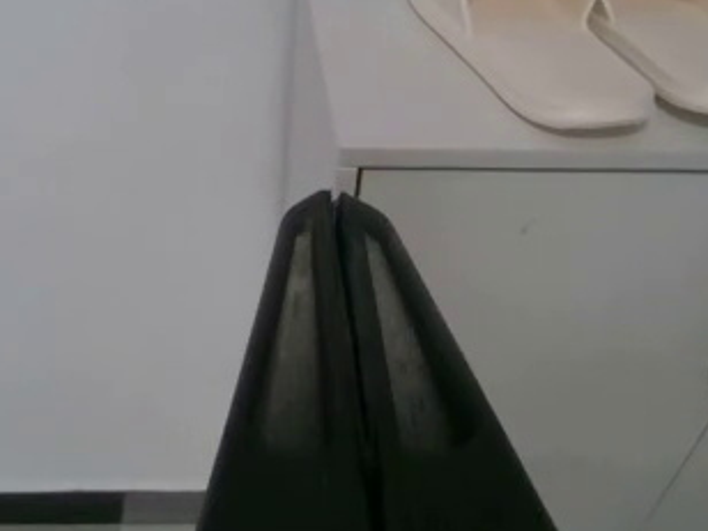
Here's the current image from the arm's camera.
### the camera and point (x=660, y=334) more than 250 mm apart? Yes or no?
yes

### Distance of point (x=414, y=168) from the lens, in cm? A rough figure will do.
roughly 33 cm

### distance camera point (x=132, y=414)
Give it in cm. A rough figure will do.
roughly 81 cm

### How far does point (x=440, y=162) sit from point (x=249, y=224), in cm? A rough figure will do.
roughly 37 cm

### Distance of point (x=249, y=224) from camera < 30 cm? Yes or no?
no

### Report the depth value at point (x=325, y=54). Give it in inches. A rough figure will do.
roughly 15 in

